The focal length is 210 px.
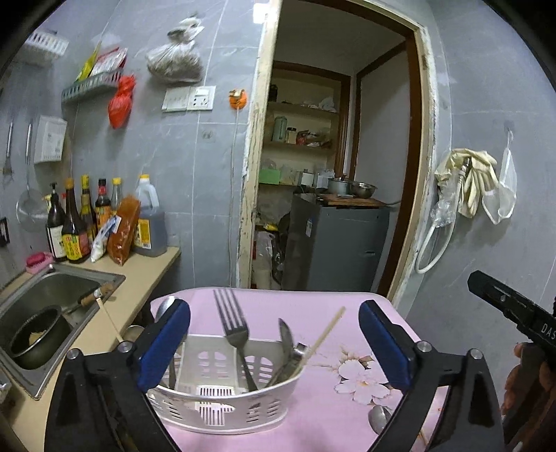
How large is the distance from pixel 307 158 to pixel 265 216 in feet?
2.290

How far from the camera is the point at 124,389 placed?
0.043 m

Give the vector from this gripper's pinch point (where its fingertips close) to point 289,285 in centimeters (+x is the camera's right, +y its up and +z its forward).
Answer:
(11.4, -28.7, 146.3)

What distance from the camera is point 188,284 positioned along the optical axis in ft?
2.470

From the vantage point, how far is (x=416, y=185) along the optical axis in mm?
766

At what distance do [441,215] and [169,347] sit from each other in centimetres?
88.1

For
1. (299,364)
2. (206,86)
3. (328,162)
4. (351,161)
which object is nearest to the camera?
(299,364)

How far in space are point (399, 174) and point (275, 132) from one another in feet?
3.858

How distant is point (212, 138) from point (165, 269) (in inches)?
16.63

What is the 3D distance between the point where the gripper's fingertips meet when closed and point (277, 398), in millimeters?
126

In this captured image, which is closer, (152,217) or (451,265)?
(152,217)

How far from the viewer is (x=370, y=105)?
1360mm

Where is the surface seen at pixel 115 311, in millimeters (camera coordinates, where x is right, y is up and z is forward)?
(-335, -145, 343)

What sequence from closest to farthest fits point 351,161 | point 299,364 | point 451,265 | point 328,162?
point 299,364
point 451,265
point 351,161
point 328,162

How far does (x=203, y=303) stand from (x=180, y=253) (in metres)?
0.384

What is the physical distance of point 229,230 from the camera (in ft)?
2.322

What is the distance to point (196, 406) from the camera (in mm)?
148

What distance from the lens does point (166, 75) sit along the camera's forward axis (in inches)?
17.20

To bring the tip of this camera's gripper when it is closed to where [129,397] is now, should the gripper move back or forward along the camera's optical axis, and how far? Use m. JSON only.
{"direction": "back", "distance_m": 0.090}

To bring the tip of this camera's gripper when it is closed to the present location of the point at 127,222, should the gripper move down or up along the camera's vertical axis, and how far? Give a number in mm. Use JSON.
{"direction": "up", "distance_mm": 97}

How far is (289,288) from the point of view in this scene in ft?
5.227

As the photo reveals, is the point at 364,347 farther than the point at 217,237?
No

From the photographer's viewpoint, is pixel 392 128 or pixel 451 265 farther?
pixel 392 128

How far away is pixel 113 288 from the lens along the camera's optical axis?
0.410 m

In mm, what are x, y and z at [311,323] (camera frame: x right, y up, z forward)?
(75, -165, 417)

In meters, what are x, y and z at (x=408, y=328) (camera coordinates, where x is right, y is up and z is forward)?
(0.309, -0.197, 0.396)

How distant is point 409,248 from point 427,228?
12.8 cm
